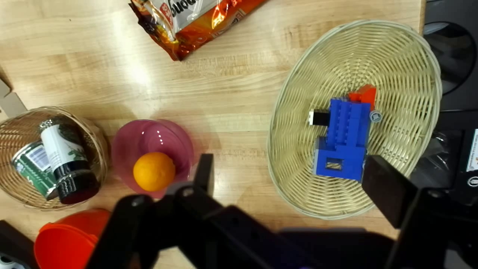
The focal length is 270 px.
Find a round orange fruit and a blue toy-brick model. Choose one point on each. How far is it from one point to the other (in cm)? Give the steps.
Round orange fruit: at (153, 171), depth: about 36.2 cm
Blue toy-brick model: at (347, 142), depth: about 29.3 cm
Difference across the image: about 23.3 cm
Depth difference = 36.2 - 29.3 = 6.9 cm
Distance = sqrt(difference across the image^2 + depth difference^2) = sqrt(23.3^2 + 6.9^2) = 24.3 cm
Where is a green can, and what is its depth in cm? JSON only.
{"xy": [36, 168], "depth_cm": 39.3}
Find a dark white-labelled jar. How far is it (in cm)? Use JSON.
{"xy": [65, 152], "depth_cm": 37.8}
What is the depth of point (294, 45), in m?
0.333
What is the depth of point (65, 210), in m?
0.516
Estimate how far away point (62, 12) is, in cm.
38.9
